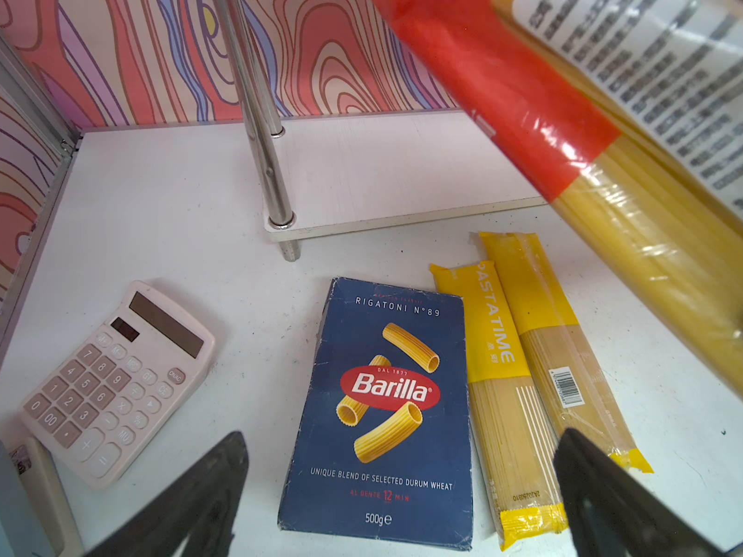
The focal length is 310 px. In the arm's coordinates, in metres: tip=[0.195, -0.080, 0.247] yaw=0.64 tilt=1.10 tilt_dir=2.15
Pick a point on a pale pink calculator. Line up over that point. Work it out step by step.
Pale pink calculator: pixel (114, 381)
Spot straight below the gripper: (366, 490)
Gap right in the picture: about -0.238 m
Gap up in the picture: about 0.084 m
Picture right, in the arm's axes = (cos(yaw), sin(yaw)) = (cos(0.64), sin(0.64)) = (0.802, 0.597)
Picture up, in the arm's axes = (-sin(yaw), cos(yaw)) = (-0.597, 0.802)
Move = gap right * picture right + gap up * picture up = -0.238 * (0.802, 0.597) + 0.084 * (-0.597, 0.802) = (-0.241, -0.075) m
Goal = tip + move = (0.195, -0.080) + (-0.241, -0.075) = (-0.046, -0.155) m
Distance to move = sqrt((-0.241)^2 + (-0.075)^2) = 0.252 m
Lined up to begin with (within 0.02 m)? 0.252 >= 0.02, so no
